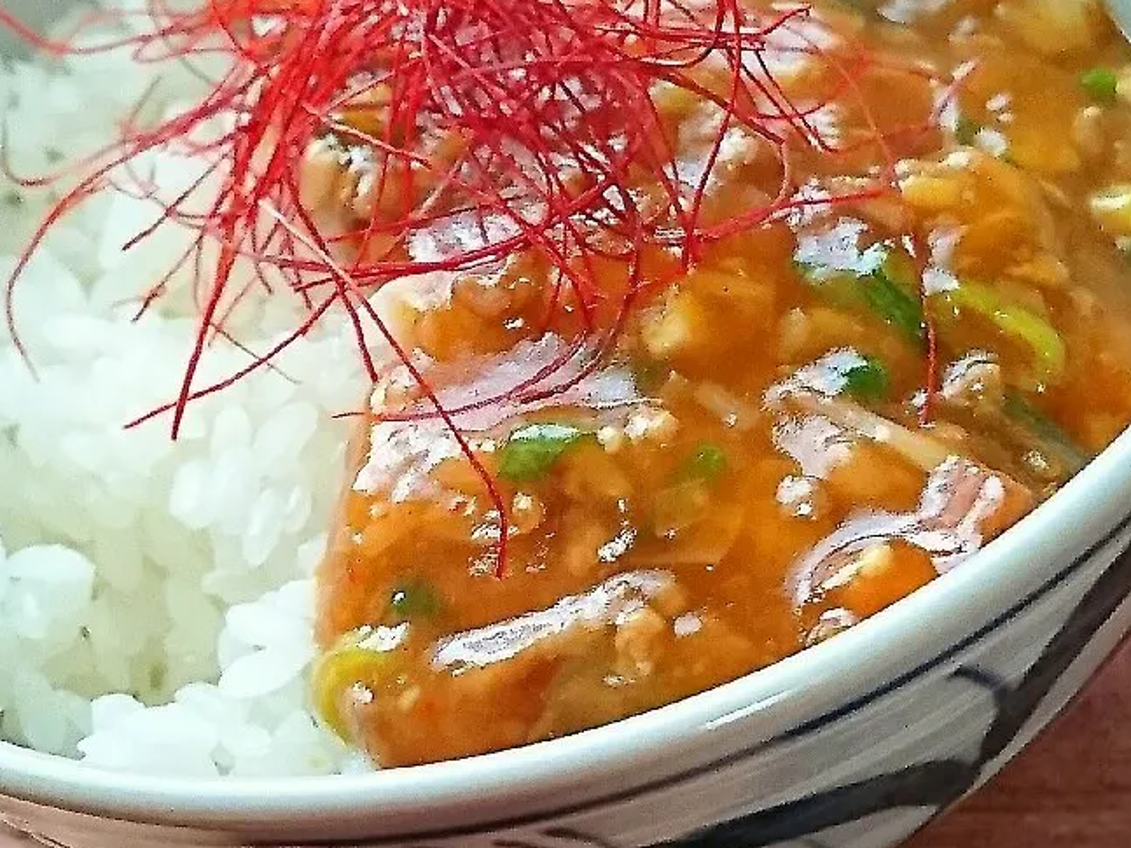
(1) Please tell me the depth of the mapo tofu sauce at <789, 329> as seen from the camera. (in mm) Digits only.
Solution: 266
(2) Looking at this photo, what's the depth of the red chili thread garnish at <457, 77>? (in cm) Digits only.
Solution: 29.4
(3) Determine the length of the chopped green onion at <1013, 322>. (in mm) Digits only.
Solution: 12
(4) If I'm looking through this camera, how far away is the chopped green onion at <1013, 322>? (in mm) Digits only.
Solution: 263
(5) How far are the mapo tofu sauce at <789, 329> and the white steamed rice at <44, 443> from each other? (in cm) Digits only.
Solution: 7.6
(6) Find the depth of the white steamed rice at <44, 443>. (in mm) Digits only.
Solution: 287
